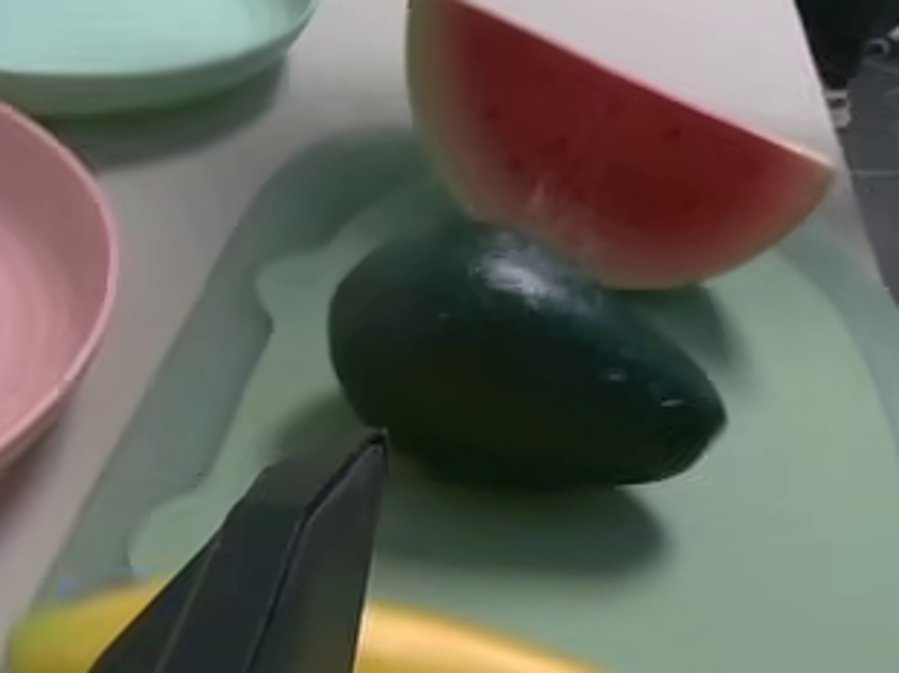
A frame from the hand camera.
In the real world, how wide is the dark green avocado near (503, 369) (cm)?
5.6 cm
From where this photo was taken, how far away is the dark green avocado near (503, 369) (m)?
0.252 m
